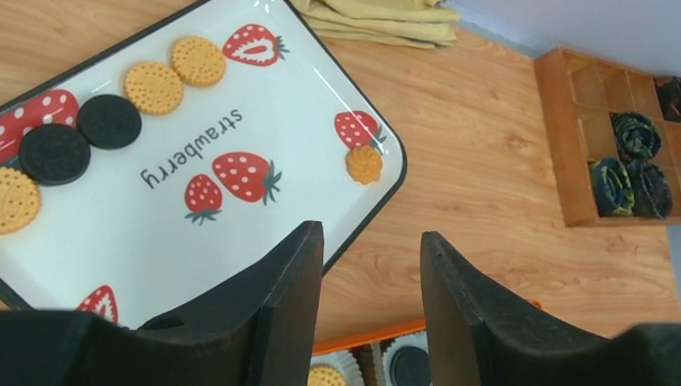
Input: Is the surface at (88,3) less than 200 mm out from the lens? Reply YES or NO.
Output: NO
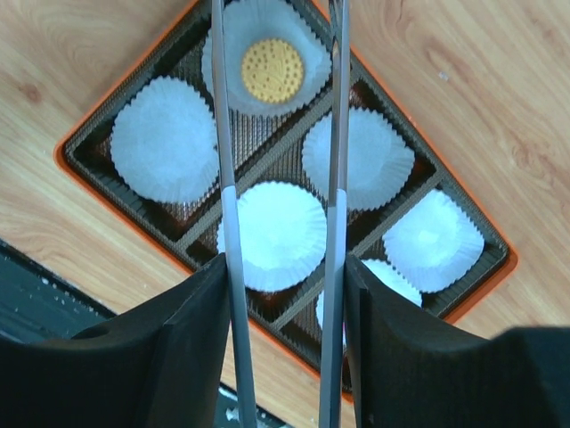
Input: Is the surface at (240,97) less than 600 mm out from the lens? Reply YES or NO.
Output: YES
